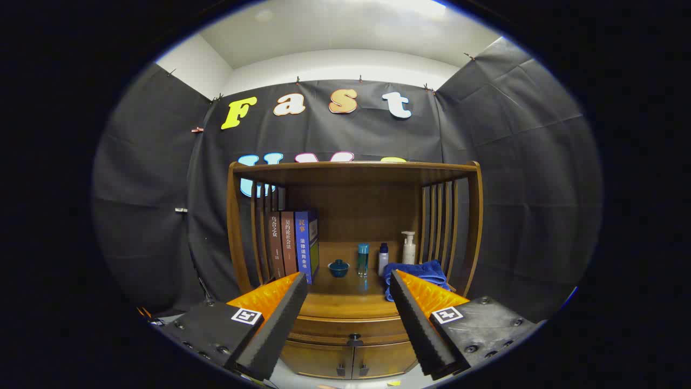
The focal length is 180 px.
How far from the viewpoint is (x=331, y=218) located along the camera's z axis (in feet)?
2.31

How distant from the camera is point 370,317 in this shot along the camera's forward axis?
1.049 ft

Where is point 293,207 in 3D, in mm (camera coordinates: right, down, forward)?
(-228, 29, 699)

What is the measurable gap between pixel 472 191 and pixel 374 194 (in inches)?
15.71

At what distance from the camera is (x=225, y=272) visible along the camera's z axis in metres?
1.05

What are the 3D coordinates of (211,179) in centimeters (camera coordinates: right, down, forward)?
(-114.2, -20.8, 112.3)

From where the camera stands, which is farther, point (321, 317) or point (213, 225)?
point (213, 225)

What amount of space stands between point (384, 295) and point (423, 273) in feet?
0.42

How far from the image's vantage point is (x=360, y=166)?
0.34 metres

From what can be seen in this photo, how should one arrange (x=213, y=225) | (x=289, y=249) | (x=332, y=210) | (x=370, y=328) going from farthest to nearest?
(x=213, y=225)
(x=332, y=210)
(x=289, y=249)
(x=370, y=328)

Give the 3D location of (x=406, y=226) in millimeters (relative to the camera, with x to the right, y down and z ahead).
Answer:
(236, 117, 708)

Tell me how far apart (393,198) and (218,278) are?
1480mm

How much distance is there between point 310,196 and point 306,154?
79.7 centimetres

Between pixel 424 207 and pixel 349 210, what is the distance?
0.994 ft

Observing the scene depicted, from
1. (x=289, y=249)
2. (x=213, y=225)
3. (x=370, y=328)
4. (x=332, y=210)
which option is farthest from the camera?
(x=213, y=225)

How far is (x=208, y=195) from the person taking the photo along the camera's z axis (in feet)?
3.65

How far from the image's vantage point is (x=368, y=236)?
0.71m

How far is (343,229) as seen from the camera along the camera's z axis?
0.71 m

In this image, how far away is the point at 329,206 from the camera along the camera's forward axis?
703 mm

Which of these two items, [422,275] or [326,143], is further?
[326,143]

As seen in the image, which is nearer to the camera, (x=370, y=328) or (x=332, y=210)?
(x=370, y=328)

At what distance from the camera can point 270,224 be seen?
49.3 cm

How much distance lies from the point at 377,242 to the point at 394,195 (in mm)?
232
